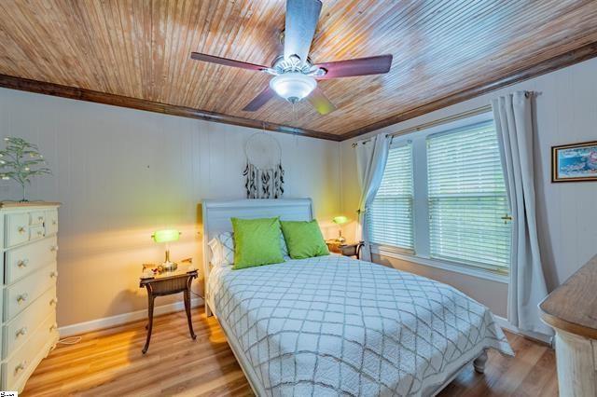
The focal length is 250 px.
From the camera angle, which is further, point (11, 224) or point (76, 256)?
point (76, 256)

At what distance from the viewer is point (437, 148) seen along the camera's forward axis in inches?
121

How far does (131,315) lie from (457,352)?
3162 mm

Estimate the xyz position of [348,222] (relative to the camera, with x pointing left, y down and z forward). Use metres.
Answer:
(-0.87, 0.41, 4.32)

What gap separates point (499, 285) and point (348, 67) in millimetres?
2641

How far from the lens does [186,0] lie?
56.9 inches

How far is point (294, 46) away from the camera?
1507 millimetres

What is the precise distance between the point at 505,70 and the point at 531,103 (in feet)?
1.29

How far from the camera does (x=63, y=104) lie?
2.53 metres

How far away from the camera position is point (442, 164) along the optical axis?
3.03 meters

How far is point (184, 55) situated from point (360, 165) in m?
2.81

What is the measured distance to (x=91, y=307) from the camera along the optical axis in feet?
8.60

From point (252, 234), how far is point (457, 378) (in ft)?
7.05

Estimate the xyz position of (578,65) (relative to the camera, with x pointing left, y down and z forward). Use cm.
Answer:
(-230, -109, 203)

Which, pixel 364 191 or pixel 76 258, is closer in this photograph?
pixel 76 258

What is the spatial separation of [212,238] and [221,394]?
1692 millimetres

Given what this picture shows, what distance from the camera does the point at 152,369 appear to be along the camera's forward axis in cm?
200

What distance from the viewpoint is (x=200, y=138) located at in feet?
10.7

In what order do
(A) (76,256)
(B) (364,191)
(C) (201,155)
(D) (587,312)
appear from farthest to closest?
(B) (364,191) → (C) (201,155) → (A) (76,256) → (D) (587,312)

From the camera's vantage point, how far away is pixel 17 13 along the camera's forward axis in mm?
1527

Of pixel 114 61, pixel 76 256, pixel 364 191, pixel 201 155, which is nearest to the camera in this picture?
pixel 114 61

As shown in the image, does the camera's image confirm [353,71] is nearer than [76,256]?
Yes

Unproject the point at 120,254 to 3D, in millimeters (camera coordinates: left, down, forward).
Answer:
(1988, 631, 2770)
